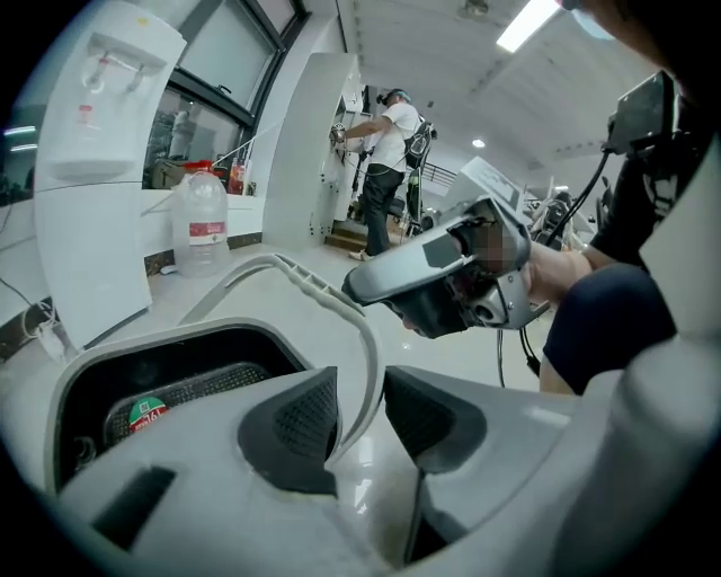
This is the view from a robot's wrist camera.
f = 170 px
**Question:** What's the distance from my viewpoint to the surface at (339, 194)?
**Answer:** Approximately 192.1 cm

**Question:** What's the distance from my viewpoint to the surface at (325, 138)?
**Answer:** Approximately 106.4 cm

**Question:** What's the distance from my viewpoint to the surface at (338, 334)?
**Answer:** Approximately 55.2 cm

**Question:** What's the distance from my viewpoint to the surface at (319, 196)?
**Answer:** Approximately 132.8 cm

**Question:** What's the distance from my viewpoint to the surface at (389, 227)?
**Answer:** Approximately 262.5 cm

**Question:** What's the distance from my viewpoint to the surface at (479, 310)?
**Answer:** Approximately 13.3 cm

